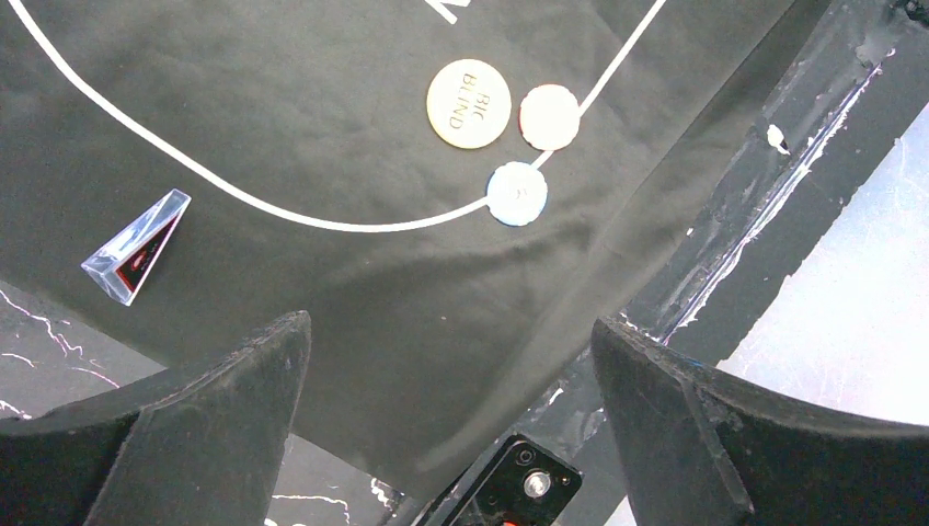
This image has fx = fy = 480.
**would 8.8 inches of forward travel leave the gripper short of the yellow disc near [469, 104]**
no

**What left-right shift would put the TCP in line with the yellow disc near [469, 104]? In inches, please. Number only. Count left as positive.**
-0.4

